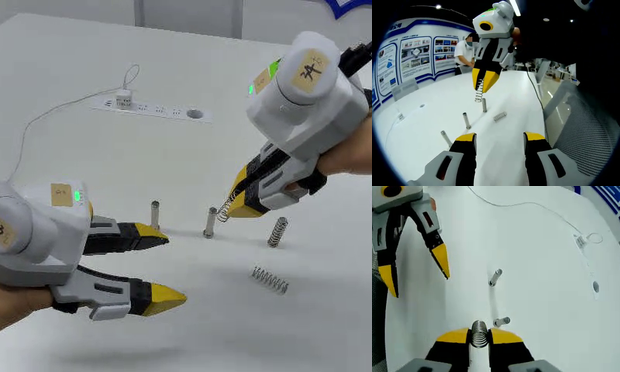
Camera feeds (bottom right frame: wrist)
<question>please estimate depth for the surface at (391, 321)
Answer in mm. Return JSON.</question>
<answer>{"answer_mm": 199}</answer>
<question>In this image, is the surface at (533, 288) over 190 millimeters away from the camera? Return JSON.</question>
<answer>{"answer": true}</answer>
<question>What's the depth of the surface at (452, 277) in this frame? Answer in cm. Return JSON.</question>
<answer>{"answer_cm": 26.9}</answer>
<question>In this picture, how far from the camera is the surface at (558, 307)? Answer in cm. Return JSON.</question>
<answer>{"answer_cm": 30.2}</answer>
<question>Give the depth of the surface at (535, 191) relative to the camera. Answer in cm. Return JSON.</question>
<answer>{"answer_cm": 51.6}</answer>
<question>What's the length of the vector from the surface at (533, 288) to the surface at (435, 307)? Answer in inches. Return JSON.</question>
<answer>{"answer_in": 8.4}</answer>
